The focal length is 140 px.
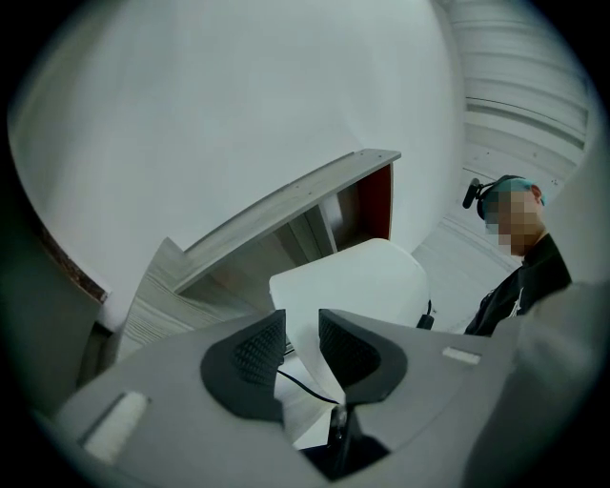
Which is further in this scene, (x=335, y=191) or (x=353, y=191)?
(x=353, y=191)

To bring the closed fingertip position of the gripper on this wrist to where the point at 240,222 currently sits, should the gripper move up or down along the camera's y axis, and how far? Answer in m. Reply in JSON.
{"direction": "up", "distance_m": 0.096}

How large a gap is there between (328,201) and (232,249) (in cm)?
31.2

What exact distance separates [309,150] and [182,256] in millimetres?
413

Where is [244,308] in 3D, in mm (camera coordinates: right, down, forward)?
(-212, 232, 454)

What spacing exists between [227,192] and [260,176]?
0.09m

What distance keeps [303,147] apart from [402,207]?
2.031ft

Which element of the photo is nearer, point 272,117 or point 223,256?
point 223,256

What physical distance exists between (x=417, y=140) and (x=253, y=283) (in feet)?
3.02

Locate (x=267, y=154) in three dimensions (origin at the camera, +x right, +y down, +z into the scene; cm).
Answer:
(-8.7, -20.0, 29.5)

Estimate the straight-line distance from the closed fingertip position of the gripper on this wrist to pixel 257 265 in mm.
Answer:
363

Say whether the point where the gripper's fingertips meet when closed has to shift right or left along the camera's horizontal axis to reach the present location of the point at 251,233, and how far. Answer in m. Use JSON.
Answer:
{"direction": "left", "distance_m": 0.103}

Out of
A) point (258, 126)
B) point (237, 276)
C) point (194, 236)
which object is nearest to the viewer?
point (258, 126)

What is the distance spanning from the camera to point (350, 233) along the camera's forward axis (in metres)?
0.55

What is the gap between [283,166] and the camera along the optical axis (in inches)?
12.73

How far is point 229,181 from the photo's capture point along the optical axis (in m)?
0.29

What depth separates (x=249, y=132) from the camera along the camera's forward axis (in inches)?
9.95

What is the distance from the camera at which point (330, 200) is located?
1.417 ft

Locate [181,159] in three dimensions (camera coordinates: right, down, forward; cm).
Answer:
(-25.5, -17.0, 21.8)

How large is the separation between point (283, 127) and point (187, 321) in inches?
17.79

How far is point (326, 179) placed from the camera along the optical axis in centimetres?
29.7

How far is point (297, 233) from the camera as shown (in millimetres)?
429

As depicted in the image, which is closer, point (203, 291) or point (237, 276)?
point (203, 291)

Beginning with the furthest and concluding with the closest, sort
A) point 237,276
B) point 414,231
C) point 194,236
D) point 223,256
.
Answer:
point 414,231
point 237,276
point 194,236
point 223,256

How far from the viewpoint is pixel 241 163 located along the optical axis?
280mm

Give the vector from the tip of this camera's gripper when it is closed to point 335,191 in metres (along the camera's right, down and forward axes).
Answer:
(0.048, -0.149, 0.149)

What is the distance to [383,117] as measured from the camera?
1.175 ft
